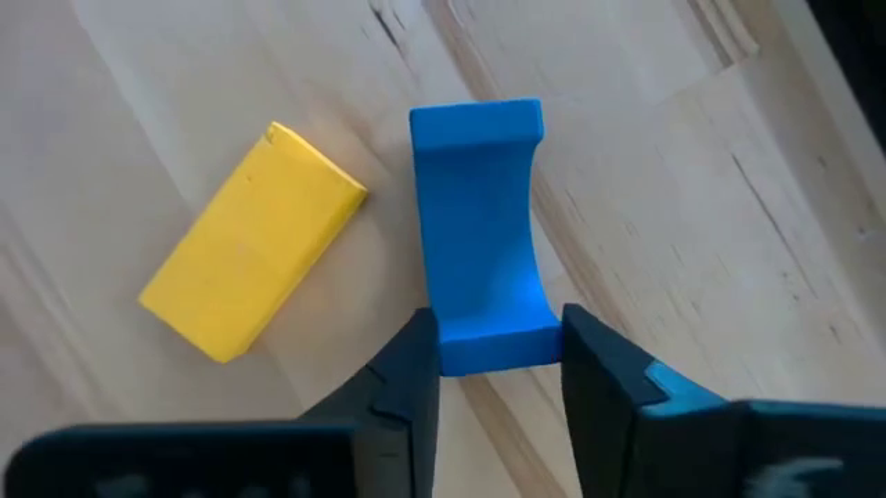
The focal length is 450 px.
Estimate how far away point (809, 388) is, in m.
0.133
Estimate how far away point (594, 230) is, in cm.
13.1
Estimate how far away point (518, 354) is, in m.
0.096
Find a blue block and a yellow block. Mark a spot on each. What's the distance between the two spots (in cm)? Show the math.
Blue block: pixel (479, 235), depth ≈ 10.6 cm
Yellow block: pixel (251, 257), depth ≈ 11.7 cm
Gap in the image plane ≈ 5.9 cm
Depth gap = 11.7 − 10.6 = 1.1 cm
Distance = √(gap in the image plane² + depth gap²) = √(5.9² + 1.1²) = 6.0 cm
